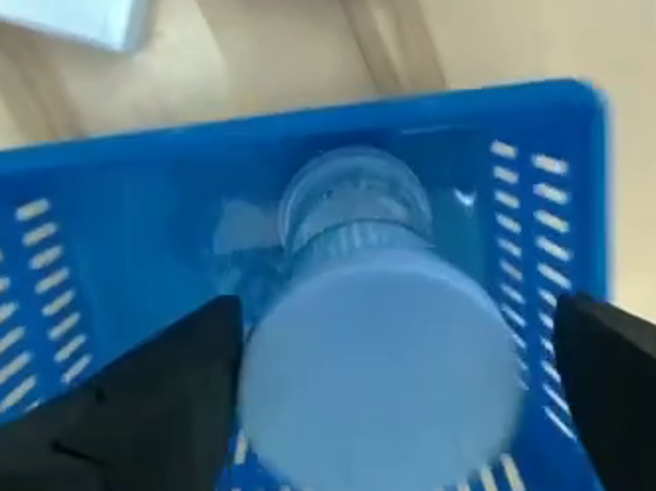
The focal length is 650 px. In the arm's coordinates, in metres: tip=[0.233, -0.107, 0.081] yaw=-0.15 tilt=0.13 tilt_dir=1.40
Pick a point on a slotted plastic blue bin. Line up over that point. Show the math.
Slotted plastic blue bin: at (70, 242)
Where the gripper would land: (413, 328)
Error right in the image ≈ -0.094 m
Error up in the image ≈ -0.008 m (measured parallel to the ground, though from here the point appears above the landing spot)
Image right, in the arm's axes = (cos(yaw), sin(yaw)) = (cos(-0.15), sin(-0.15)) = (0.989, -0.149)
Image up, in the arm's axes = (-sin(yaw), cos(yaw)) = (0.149, 0.989)
Move = error right · image right + error up · image up = -0.094 · (0.989, -0.149) + (-0.008) · (0.149, 0.989) = (-0.094, 0.006) m
New position = tip + move = (0.233, -0.107) + (-0.094, 0.006) = (0.139, -0.101) m
Length of the move = √((-0.094)² + 0.006²) = 0.094 m
Already lined up (within 0.02 m)? 0.094 ≥ 0.02, so no
